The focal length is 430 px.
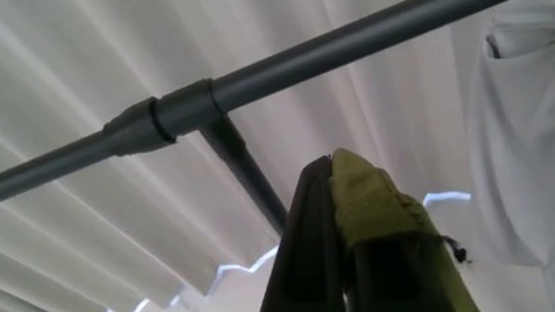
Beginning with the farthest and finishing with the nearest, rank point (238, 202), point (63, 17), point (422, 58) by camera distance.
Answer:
point (238, 202), point (422, 58), point (63, 17)

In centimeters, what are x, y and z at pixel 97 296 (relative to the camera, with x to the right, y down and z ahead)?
(-63.6, 50.2, 150.0)

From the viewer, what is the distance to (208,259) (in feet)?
4.915

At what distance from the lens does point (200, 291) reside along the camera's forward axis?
1.510m

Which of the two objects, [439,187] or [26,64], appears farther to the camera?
[439,187]

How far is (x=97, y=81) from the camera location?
0.946 metres

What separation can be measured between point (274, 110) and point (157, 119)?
810 millimetres

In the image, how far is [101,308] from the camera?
158.2 centimetres

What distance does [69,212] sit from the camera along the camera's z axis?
3.960 ft

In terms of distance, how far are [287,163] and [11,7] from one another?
720 millimetres

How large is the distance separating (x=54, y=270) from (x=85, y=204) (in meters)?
0.370

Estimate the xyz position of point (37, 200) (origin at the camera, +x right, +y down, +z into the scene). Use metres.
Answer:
(-0.641, 0.120, 1.152)

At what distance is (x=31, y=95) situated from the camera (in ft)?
3.150

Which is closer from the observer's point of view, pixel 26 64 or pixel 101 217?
pixel 26 64

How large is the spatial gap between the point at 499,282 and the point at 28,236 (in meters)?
1.375

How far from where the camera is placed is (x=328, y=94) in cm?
105.4

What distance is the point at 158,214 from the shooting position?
51.24 inches

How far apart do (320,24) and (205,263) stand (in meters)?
0.951

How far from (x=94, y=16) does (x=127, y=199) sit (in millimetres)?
557

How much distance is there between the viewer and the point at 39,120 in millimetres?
1001

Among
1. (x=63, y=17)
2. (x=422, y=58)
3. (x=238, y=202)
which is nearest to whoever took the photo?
(x=63, y=17)

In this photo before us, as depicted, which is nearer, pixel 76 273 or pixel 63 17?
pixel 63 17

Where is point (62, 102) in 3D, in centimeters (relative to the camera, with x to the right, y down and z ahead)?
(-48.6, -12.0, 98.5)
